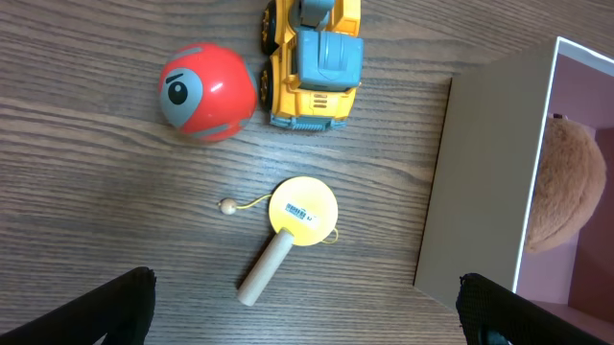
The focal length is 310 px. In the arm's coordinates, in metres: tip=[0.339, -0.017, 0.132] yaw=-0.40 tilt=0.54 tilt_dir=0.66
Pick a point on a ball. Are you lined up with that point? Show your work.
Ball: pixel (207, 87)
Spot straight below the gripper: (254, 220)
Error right in the picture ~ -0.032 m
Error up in the picture ~ 0.080 m
Picture right, in the arm's axes = (cos(yaw), sin(yaw)) = (cos(-0.40), sin(-0.40)) = (0.921, -0.389)
Picture up, in the arm's axes = (-sin(yaw), cos(yaw)) = (0.389, 0.921)
Move = error right * picture right + error up * picture up = -0.032 * (0.921, -0.389) + 0.080 * (0.389, 0.921) = (0.002, 0.086) m
Goal = tip + move = (0.339, -0.017) + (0.002, 0.086) = (0.341, 0.069) m
Length of the move = sqrt(0.002**2 + 0.086**2) = 0.086 m
Lined up (within 0.02 m)? 0.086 >= 0.02, so no
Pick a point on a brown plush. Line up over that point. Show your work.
Brown plush: pixel (570, 182)
Spot straight below the gripper: (254, 220)
Error right in the picture ~ 0.197 m
Error up in the picture ~ 0.029 m
Picture right, in the arm's axes = (cos(yaw), sin(yaw)) = (cos(-0.40), sin(-0.40)) = (0.921, -0.389)
Picture up, in the arm's axes = (-sin(yaw), cos(yaw)) = (0.389, 0.921)
Move = error right * picture right + error up * picture up = 0.197 * (0.921, -0.389) + 0.029 * (0.389, 0.921) = (0.193, -0.050) m
Goal = tip + move = (0.339, -0.017) + (0.193, -0.050) = (0.532, -0.067) m
Length of the move = sqrt(0.193**2 + (-0.050)**2) = 0.199 m
Lined up before moving (within 0.02 m)? 0.199 >= 0.02, so no
